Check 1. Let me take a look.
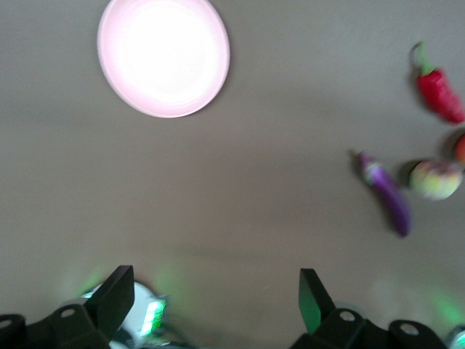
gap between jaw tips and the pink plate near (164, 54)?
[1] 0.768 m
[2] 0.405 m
2

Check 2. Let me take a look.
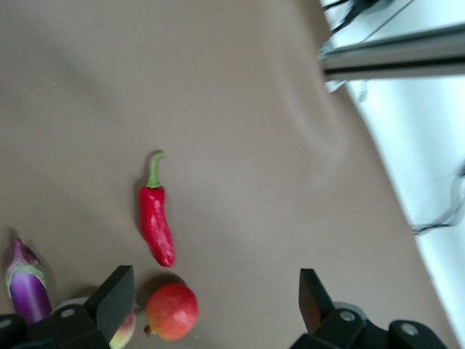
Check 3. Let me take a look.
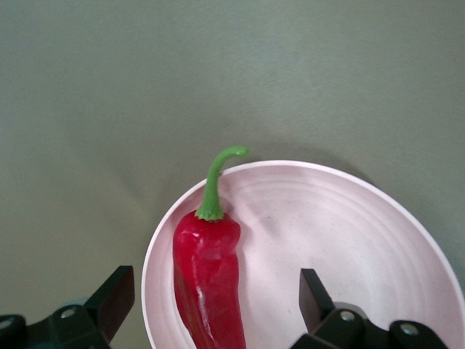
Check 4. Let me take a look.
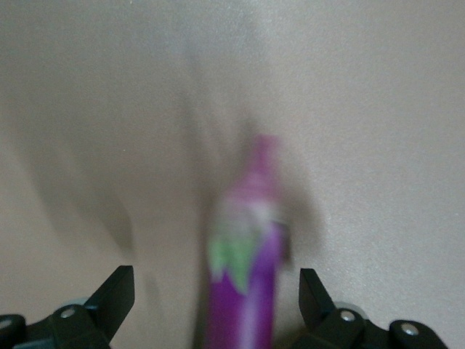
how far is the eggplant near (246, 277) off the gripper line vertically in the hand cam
0.012 m up.

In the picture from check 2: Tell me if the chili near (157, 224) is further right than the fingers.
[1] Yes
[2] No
2

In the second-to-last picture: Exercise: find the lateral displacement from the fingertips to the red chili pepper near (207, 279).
0.006 m left.

